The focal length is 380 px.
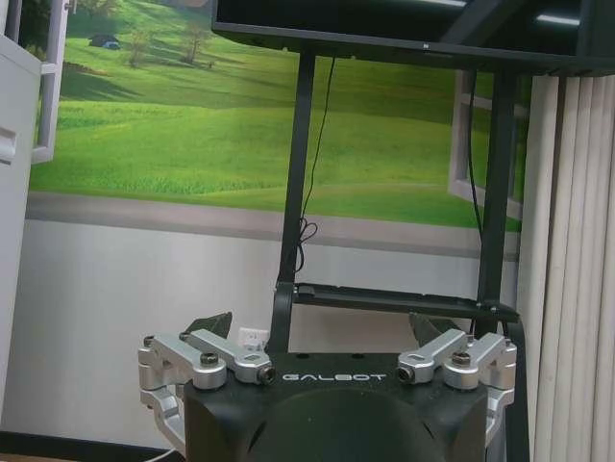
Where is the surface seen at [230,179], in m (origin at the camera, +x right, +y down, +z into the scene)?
(-0.210, -0.158, 1.095)

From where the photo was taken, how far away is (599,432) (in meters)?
0.909

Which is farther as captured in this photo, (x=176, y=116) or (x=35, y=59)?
(x=176, y=116)

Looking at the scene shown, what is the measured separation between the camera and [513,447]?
2.532 ft

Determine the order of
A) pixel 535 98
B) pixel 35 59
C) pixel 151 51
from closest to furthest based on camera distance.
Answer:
pixel 35 59 < pixel 535 98 < pixel 151 51

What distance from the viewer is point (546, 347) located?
91.8 cm

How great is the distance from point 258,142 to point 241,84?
182 millimetres

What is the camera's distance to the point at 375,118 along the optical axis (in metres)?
1.083

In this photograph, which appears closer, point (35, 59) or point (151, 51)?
point (35, 59)

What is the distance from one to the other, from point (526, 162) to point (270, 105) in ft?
2.415

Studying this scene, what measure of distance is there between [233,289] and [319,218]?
0.319 metres

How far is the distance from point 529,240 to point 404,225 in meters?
0.318

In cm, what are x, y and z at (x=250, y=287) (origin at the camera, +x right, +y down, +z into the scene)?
(-15.1, 15.4, 108.8)

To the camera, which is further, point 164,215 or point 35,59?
point 164,215

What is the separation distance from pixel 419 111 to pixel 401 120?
59mm

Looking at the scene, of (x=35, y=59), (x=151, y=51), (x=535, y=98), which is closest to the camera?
(x=35, y=59)

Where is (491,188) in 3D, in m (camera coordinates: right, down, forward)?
(0.487, -0.118, 0.967)

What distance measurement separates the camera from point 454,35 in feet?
2.744

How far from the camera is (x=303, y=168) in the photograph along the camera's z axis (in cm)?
94.7

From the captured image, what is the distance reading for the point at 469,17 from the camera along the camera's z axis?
836 mm

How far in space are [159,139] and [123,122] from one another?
12.2cm

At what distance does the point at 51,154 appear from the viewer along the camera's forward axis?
1111 millimetres

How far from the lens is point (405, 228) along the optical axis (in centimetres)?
107.4
